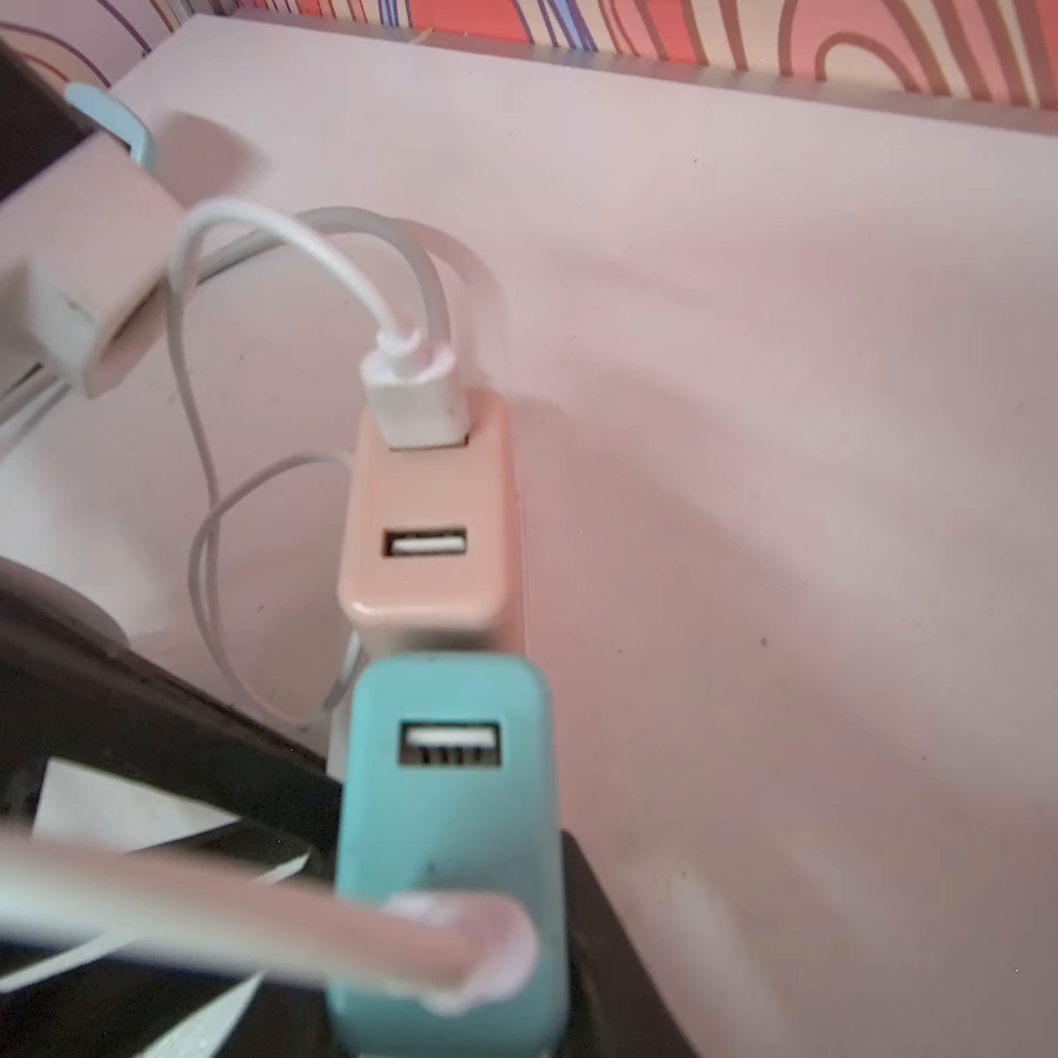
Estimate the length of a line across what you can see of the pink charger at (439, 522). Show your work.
Real size ≈ 2.7 cm
Endpoints: (346, 526), (520, 520)
Apparent size = √((520 − 346)² + (526 − 520)²) = 174 px
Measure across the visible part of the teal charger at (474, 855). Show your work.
Real size ≈ 2.7 cm
Endpoints: (337, 855), (562, 855)
Apparent size = 562 − 337 = 225 px
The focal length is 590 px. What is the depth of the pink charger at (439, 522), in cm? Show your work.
Distance from the camera = focal length × real size / apparent size = 590 × 2.7 / 174 = 9.2 cm
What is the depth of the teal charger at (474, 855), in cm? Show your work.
Distance from the camera = focal length × real size / apparent size = 590 × 2.7 / 225 = 7.1 cm
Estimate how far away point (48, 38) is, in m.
0.435
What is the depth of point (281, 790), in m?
0.106
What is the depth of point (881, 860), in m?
0.113
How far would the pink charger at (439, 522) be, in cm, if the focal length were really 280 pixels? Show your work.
Distance from the camera = focal length × real size / apparent size = 280 × 2.7 / 174 = 4.3 cm
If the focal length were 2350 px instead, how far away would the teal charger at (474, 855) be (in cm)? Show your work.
Distance from the camera = focal length × real size / apparent size = 2350 × 2.7 / 225 = 28.2 cm
